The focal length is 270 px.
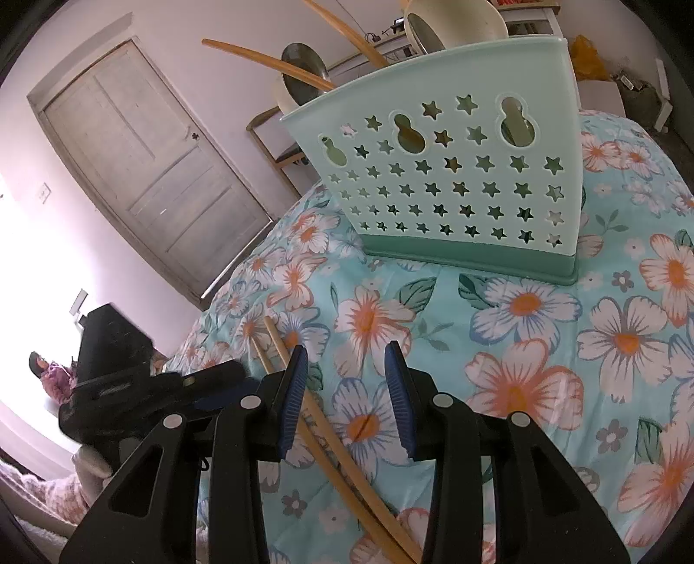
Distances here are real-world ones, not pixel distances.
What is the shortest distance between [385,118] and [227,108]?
180.6 cm

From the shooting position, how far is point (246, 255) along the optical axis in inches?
68.84

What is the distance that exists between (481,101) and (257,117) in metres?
1.717

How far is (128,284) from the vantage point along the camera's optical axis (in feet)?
3.807

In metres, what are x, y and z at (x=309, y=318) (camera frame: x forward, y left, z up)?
(0.216, 0.028, -0.026)

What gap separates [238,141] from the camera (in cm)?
147.3

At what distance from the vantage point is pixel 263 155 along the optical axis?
5.125ft

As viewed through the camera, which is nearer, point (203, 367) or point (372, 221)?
point (372, 221)

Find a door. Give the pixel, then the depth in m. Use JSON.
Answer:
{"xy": [143, 165], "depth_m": 1.211}

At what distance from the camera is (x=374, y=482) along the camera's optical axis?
0.111 metres

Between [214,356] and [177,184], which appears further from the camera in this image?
[177,184]

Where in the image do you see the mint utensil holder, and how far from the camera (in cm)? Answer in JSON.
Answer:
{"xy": [447, 174], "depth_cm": 13.1}

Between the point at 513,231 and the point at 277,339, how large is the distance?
0.193 m

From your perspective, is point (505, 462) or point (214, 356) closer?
point (505, 462)

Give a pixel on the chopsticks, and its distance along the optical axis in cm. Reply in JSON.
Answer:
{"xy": [330, 434], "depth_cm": 13.9}

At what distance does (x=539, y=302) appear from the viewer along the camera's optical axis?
12.7 centimetres

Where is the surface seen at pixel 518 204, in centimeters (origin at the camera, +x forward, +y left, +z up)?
(11.7, -9.4, 4.5)

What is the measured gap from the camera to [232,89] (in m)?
1.301

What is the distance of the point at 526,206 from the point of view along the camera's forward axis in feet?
0.377

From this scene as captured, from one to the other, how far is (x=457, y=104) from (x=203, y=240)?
1.853 m
